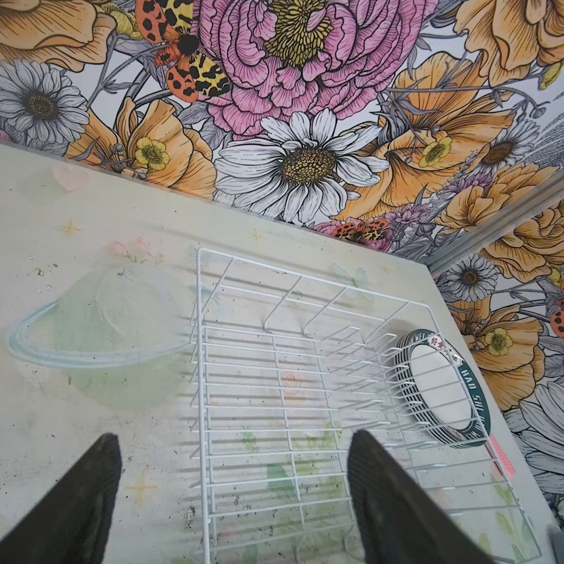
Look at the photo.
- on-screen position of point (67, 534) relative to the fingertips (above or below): below
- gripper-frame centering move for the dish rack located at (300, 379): 10.3cm to the right, 27.5cm down
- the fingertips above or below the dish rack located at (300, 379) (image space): below
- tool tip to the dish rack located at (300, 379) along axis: 31.1cm
